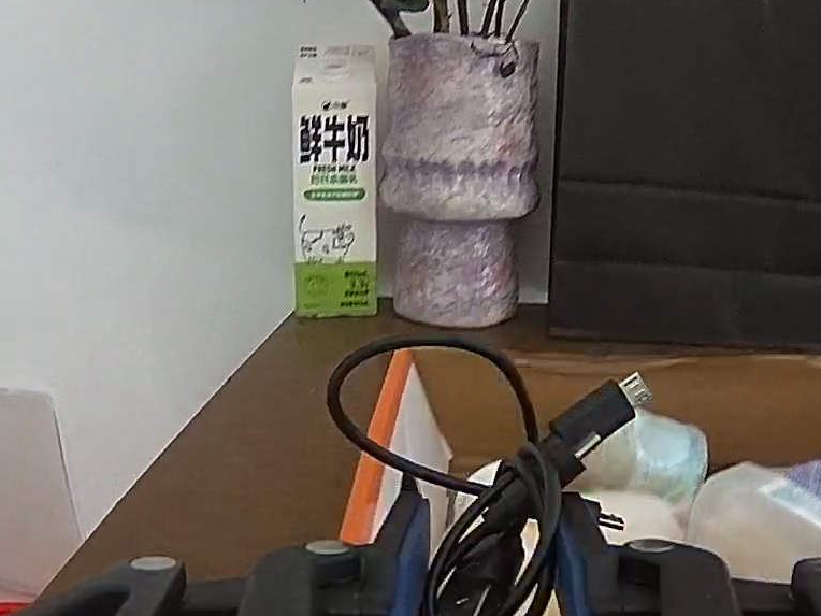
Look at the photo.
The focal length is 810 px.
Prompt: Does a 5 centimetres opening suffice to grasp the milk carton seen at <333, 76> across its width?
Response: No.

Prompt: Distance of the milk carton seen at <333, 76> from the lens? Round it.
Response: About 66 centimetres.

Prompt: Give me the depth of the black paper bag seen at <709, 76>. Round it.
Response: About 62 centimetres.

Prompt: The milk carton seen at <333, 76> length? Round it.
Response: About 24 centimetres.

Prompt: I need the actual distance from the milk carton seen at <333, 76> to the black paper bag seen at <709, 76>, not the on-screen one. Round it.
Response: About 32 centimetres.

